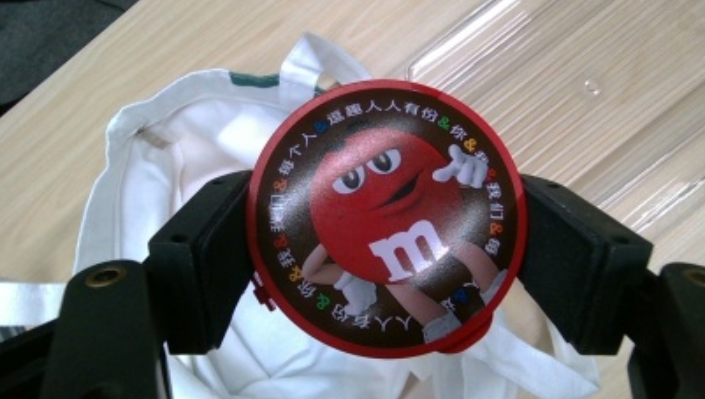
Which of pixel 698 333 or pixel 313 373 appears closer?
pixel 698 333

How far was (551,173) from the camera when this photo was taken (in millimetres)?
289

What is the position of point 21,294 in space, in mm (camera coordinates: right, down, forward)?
(-185, 53, 214)

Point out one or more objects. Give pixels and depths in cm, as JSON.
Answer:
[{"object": "red candy tin", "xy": [387, 218], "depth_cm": 8.8}]

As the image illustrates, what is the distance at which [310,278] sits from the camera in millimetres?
88

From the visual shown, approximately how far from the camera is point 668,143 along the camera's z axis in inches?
11.06

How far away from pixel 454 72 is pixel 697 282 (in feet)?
0.889

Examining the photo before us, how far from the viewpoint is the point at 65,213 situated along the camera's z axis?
1.125ft

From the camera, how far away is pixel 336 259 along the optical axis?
0.088 m

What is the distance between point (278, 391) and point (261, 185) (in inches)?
9.21

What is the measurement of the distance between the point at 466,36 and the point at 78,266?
32.3cm

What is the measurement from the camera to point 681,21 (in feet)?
0.955

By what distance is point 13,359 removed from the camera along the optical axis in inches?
2.42

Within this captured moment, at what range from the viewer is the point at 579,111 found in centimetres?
29.2

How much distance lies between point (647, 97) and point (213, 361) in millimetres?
381

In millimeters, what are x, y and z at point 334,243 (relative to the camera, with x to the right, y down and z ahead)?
(-4, 10, 88)

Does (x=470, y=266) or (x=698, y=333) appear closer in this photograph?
(x=698, y=333)

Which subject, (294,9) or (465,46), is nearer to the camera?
(465,46)
